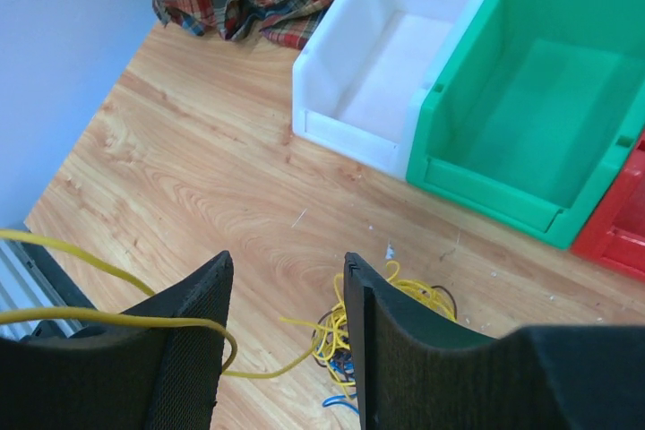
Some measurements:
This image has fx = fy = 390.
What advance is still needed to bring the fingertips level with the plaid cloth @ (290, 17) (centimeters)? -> roughly 36.5 centimetres
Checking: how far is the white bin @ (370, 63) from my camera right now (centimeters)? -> roughly 39.0 centimetres
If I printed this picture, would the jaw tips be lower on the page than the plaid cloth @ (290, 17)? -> yes
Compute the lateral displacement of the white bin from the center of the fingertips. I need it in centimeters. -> 7.2 centimetres to the right
